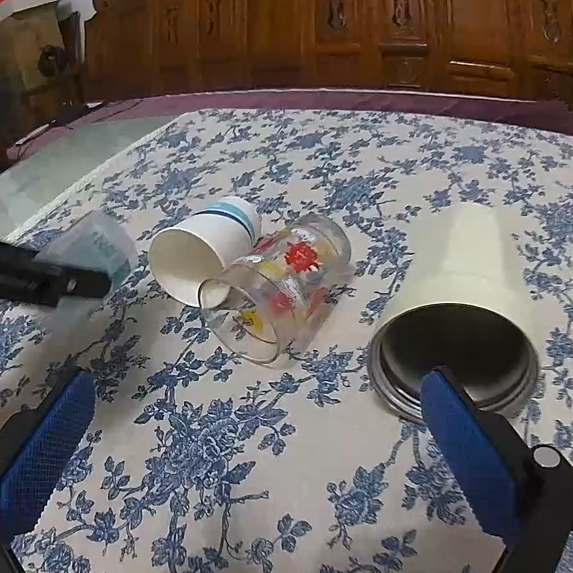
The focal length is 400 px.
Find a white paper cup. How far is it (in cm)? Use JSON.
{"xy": [188, 253], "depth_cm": 29.8}
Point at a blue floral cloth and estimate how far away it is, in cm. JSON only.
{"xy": [235, 509], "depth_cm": 18.2}
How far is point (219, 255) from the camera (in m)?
0.281
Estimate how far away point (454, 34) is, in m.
0.981
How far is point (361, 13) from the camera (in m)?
1.099
